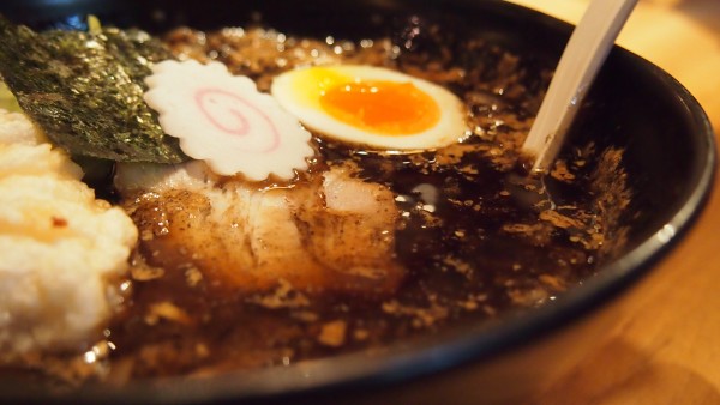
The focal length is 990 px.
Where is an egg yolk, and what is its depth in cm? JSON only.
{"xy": [382, 107], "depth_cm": 26.8}
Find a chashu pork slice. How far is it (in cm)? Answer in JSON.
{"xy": [264, 229], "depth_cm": 21.9}
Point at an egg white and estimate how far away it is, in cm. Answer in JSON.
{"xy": [328, 125], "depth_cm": 25.7}
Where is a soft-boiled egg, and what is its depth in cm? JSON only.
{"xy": [372, 106], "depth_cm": 26.8}
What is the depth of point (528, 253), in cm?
21.4
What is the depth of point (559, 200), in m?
0.232
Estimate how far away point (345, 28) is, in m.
0.303
